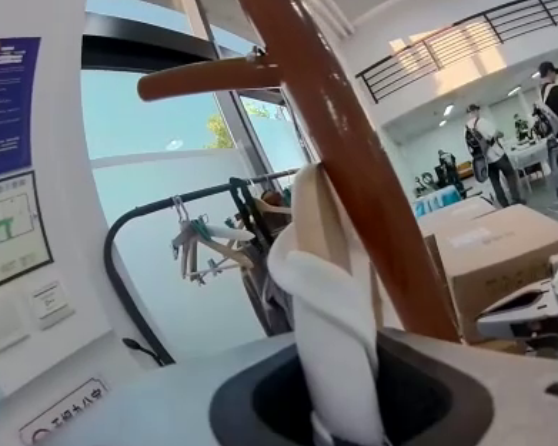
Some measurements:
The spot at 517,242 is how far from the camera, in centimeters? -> about 33.6 cm
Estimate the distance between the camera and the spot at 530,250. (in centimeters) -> about 28.3 cm
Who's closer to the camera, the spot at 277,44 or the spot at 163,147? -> the spot at 277,44
